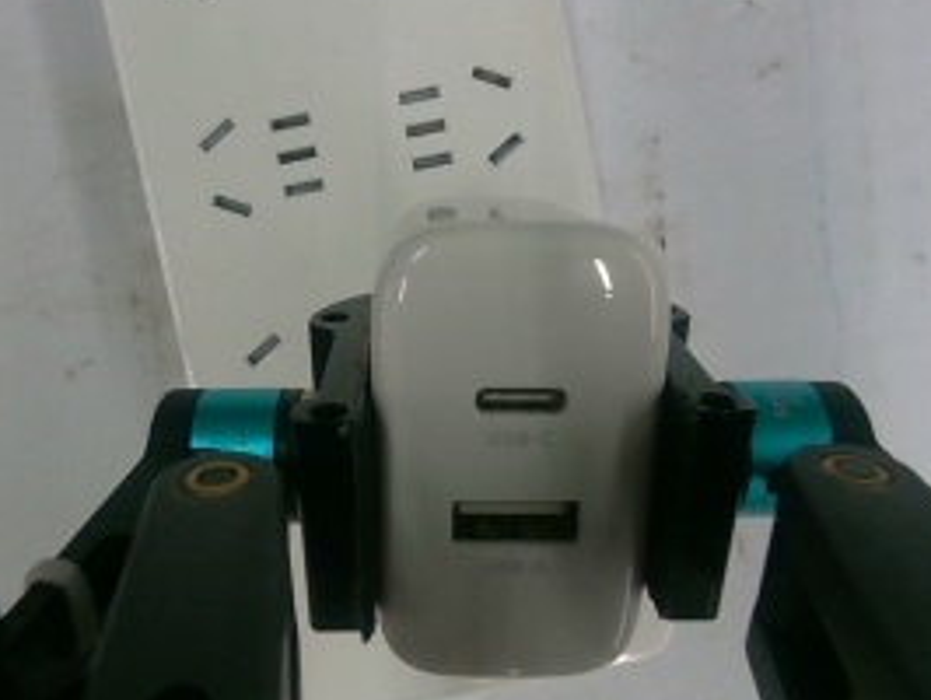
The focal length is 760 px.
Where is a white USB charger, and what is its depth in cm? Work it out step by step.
Location: (516, 453)
Opposite edges: (515, 223), (531, 674)
Span in pixels = sqrt((531 - 515)**2 + (674 - 223)**2) = 451 px
Physical span ~ 5.8 cm
Depth = focal length * physical span / span in pixels = 760 * 5.8 / 451 = 9.8 cm
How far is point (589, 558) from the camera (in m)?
0.10
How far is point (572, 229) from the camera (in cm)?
8.7
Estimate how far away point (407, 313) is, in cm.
8.8
